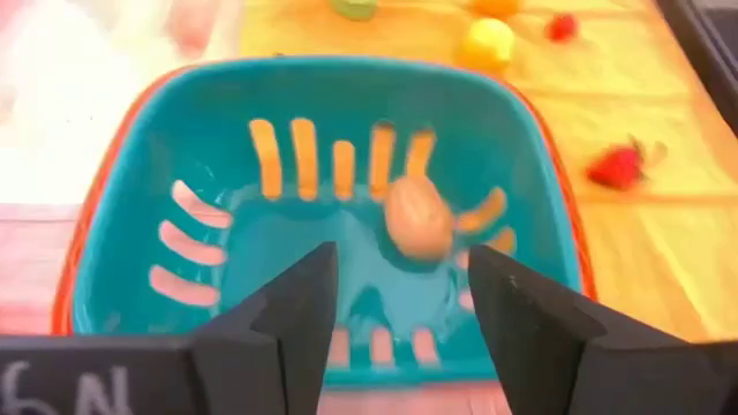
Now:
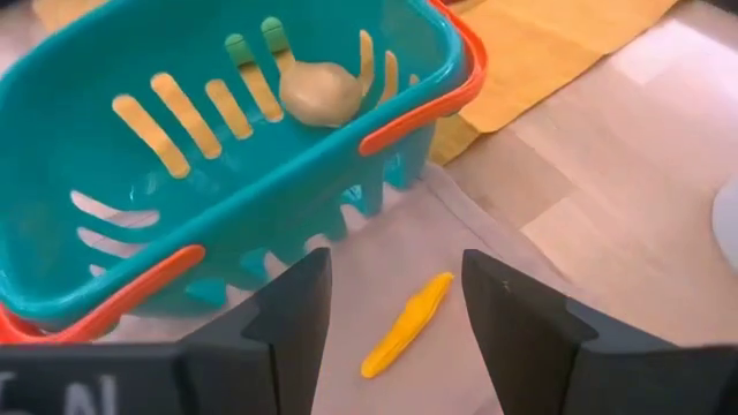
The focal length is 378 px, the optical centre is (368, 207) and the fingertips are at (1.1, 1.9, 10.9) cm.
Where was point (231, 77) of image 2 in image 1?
[361, 147]
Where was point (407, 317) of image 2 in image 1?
out of view
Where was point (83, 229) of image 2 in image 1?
[166, 221]
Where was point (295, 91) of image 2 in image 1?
[408, 201]
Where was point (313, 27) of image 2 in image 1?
[458, 155]
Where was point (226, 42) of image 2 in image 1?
[377, 121]
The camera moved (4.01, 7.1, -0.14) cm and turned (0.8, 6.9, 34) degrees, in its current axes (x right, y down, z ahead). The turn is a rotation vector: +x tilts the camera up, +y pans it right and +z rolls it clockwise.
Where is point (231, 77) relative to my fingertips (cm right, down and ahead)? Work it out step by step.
In image 1: (361, 147)
Lens distortion: small
Corrected for the turn = (361, 147) rotated by (-0.8, -6.9, -34) degrees = (286, 179)
Parallax in y = 179 - 77 = 102 px
Pixels from centre = 179 - 207 = -28 px
Depth = (focal length × move down - pixels from centre × move ahead) / parallax = (378 × 7.1 - (-28) × (-0.14)) / 102 = (2683.8 - 3.92) / 102 = 2679.88 / 102 = 26.3 cm
Right of the camera = (x - centre x) × depth / focal length = (231 - 368) × 26.3 / 378 = -9.5 cm
Down from the camera = (y - centre y) × depth / focal length = (77 - 207) × 26.3 / 378 = -9.0 cm
Offset = (right, down, depth) - fingertips = (-9.5, -9.0, 26.3) - (1.1, 1.9, 10.9) = (-10.6, -10.9, 15.4) cm
Between the fingers? no
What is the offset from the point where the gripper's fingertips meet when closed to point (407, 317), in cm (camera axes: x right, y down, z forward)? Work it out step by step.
In image 1: out of view, so can't triangulate
Depth by eye ≈ 19.8 cm
Right of the camera = (x - centre x) × depth / focal length = (407 - 368) × 19.8 / 378 = 2.0 cm
Down from the camera = (y - centre y) × depth / focal length = (317 - 207) × 19.8 / 378 = 5.8 cm
Offset = (right, down, depth) - fingertips = (2.0, 5.8, 19.8) - (1.1, 1.9, 10.9) = (0.9, 3.9, 8.9) cm
Between the fingers? no
